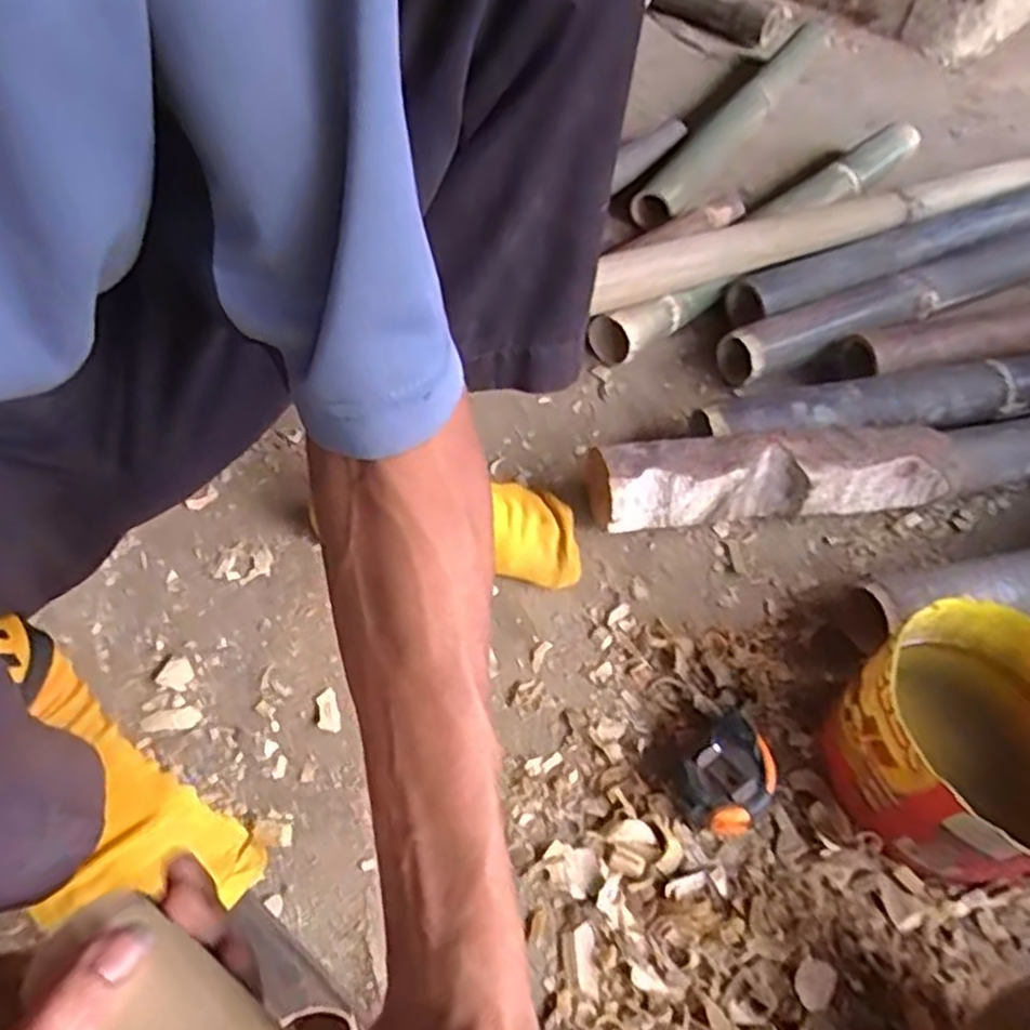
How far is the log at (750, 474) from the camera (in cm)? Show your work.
Opposite edges: (586, 490), (955, 463)
Actual size ~ 31.3 cm
Size in the image = sqrt((955 - 586)**2 + (490 - 463)**2) = 370 px
Focal length ~ 770 px
Depth = focal length * actual size / size in the image = 770 * 31.3 / 370 = 65.1 cm
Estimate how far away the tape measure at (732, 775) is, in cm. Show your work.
Opposite edges: (763, 737), (690, 823)
Actual size ~ 7.4 cm
Size in the image = sqrt((763 - 690)**2 + (823 - 737)**2) = 113 px
Depth = focal length * actual size / size in the image = 770 * 7.4 / 113 = 50.4 cm
